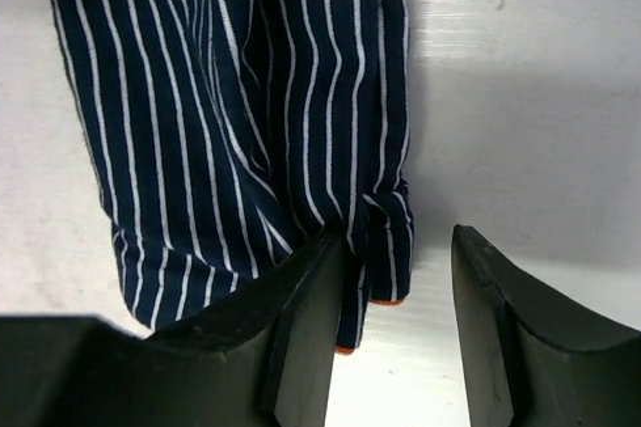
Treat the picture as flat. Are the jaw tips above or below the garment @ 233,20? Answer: In the picture, the jaw tips are below the garment @ 233,20.
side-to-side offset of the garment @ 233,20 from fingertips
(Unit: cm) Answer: Probably 3.4 cm left.
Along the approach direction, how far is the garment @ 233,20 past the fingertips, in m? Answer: About 0.018 m along the axis.
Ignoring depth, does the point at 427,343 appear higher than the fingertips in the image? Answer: No.
